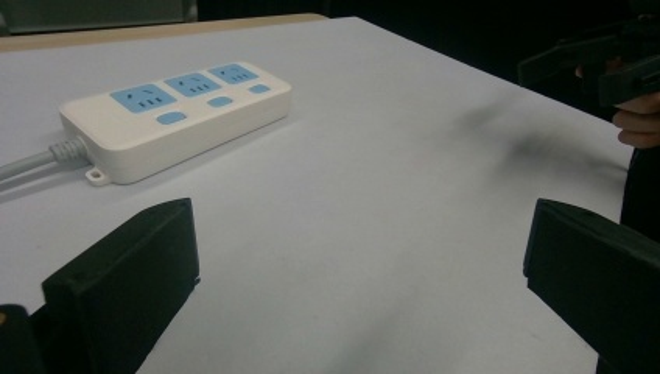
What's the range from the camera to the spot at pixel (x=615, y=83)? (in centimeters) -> Estimated at 23 cm.
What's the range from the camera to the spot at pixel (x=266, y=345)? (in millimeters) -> It's 160 mm away.
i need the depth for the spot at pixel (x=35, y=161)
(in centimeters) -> Roughly 20 cm from the viewpoint.
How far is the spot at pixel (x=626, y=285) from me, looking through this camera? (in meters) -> That's 0.06 m.
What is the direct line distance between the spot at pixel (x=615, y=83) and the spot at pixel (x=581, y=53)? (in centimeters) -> Estimated: 9 cm.
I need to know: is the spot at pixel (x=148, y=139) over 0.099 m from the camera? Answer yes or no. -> Yes.
